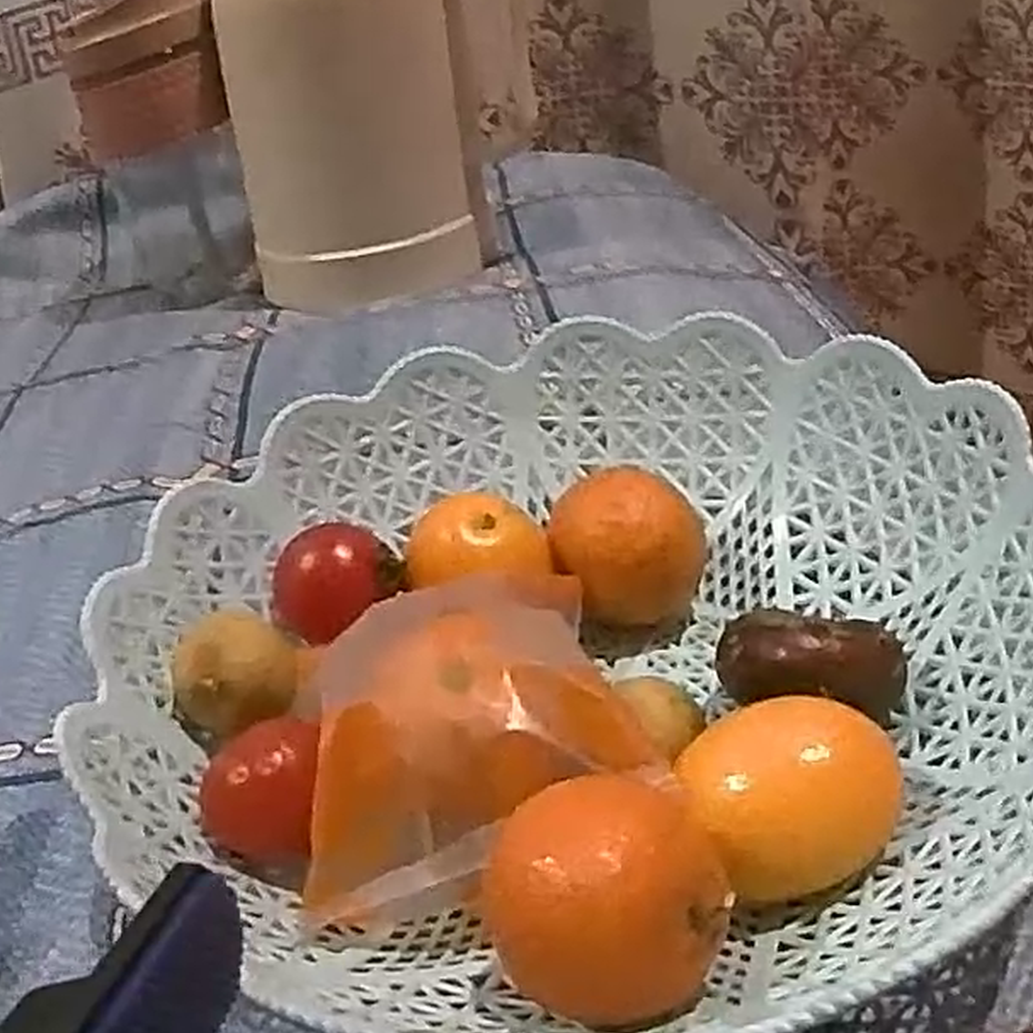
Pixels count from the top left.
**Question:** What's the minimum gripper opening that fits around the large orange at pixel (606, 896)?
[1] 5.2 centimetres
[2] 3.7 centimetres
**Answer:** 2

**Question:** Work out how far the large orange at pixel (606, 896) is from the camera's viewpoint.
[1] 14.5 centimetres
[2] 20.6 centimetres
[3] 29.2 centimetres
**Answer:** 1

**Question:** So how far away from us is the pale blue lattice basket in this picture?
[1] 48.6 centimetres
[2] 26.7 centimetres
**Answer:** 2

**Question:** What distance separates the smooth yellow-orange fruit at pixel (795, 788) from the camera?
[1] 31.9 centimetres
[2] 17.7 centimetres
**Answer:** 2

